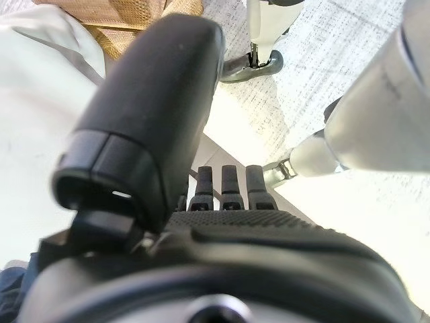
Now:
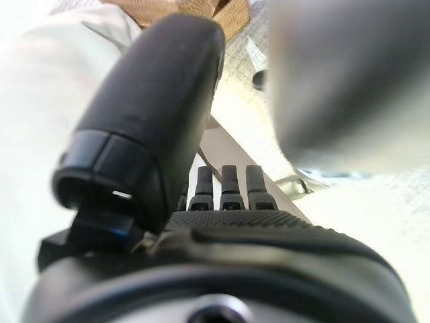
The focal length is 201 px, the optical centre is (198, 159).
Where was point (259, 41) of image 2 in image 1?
hidden
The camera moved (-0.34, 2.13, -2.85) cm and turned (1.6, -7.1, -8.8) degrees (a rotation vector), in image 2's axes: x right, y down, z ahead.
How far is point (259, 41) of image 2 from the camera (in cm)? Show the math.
Match in image 1: hidden, so can't triangulate
Estimated depth ≈ 72.2 cm
